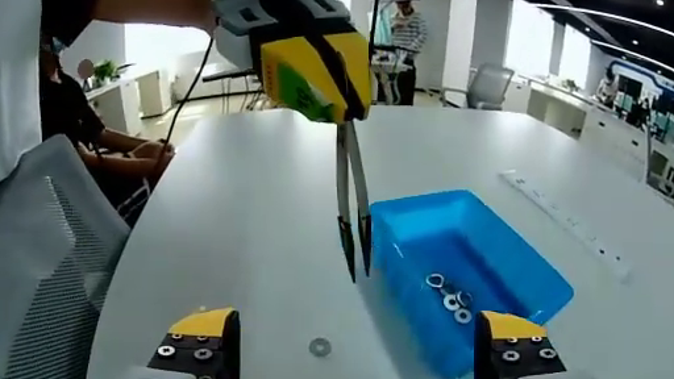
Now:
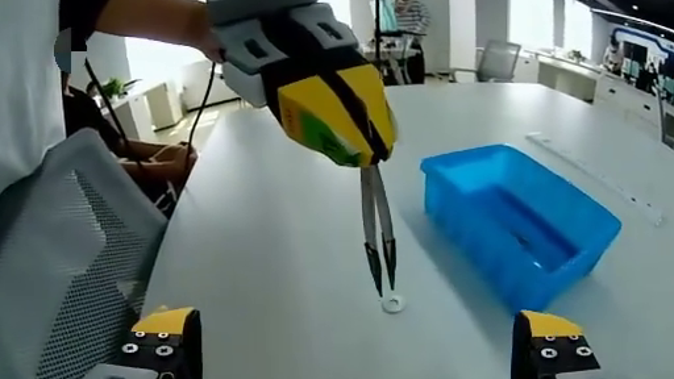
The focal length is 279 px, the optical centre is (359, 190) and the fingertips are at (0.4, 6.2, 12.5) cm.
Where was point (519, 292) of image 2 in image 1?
[447, 354]
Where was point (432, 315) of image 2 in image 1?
[358, 364]
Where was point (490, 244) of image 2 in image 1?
[423, 305]
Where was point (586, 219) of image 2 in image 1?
[538, 280]
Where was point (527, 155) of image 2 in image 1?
[485, 205]
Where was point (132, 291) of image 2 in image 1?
[95, 290]
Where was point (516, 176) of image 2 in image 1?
[474, 225]
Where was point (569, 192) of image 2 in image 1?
[523, 250]
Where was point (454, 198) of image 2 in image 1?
[398, 249]
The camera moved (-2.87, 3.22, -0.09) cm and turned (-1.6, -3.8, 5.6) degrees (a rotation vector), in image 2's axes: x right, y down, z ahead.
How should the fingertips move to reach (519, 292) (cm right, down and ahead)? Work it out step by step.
In image 1: (447, 354)
Lens distortion: too large to triangulate
Estimated depth ≈ 15.6 cm
Right of the camera ≈ 10.7 cm
Down from the camera ≈ 6.9 cm
Offset = (right, down, depth) - fingertips = (10.7, 6.9, 15.6) - (0.4, 6.2, 12.5) = (10.3, 0.7, 3.1) cm
Is that point where the fingertips would close? no
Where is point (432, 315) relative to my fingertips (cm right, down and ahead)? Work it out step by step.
In image 1: (358, 364)
Lens distortion: too large to triangulate
Estimated depth ≈ 17.4 cm
Right of the camera ≈ 5.0 cm
Down from the camera ≈ 8.6 cm
Offset = (right, down, depth) - fingertips = (5.0, 8.6, 17.4) - (0.4, 6.2, 12.5) = (4.6, 2.4, 4.9) cm
Is that point where the fingertips would close? no
